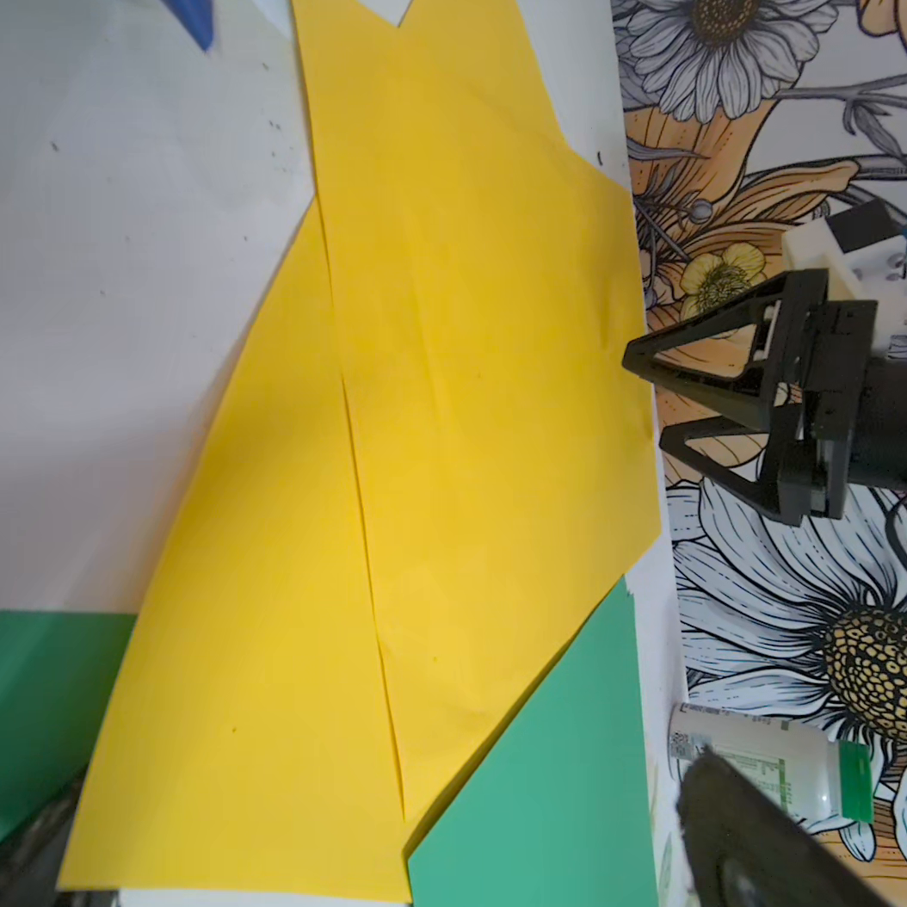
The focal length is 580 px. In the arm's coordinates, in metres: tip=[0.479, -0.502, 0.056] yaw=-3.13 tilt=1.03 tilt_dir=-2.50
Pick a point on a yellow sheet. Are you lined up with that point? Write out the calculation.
Yellow sheet: at (478, 231)
Spot straight below the gripper: (251, 735)
Offset right in the image ≈ 0.099 m
Offset up in the image ≈ 0.137 m
Image right, in the arm's axes = (cos(yaw), sin(yaw)) = (cos(-3.13), sin(-3.13)) = (-1.000, -0.012)
Image up, in the arm's axes = (-sin(yaw), cos(yaw)) = (0.012, -1.000)
Move = offset right · image right + offset up · image up = 0.099 · (-1.000, -0.012) + 0.137 · (0.012, -1.000) = (-0.097, -0.138) m
Target = tip + move = (0.479, -0.502) + (-0.097, -0.138) = (0.382, -0.640) m
Distance to move = √((-0.097)² + (-0.138)²) = 0.169 m
Lined up (within 0.02 m)? 0.169 ≥ 0.02, so no
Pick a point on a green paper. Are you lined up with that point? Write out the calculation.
Green paper: at (530, 868)
Spot straight below the gripper: (251, 735)
Offset right in the image ≈ 0.127 m
Offset up in the image ≈ -0.082 m
Image right, in the arm's axes = (cos(yaw), sin(yaw)) = (cos(-3.13), sin(-3.13)) = (-1.000, -0.012)
Image up, in the arm's axes = (-sin(yaw), cos(yaw)) = (0.012, -1.000)
Move = offset right · image right + offset up · image up = 0.127 · (-1.000, -0.012) + (-0.082) · (0.012, -1.000) = (-0.128, 0.080) m
Target = tip + move = (0.479, -0.502) + (-0.128, 0.080) = (0.351, -0.422) m
Distance to move = √((-0.128)² + 0.080²) = 0.151 m
Lined up (within 0.02 m)? 0.151 ≥ 0.02, so no
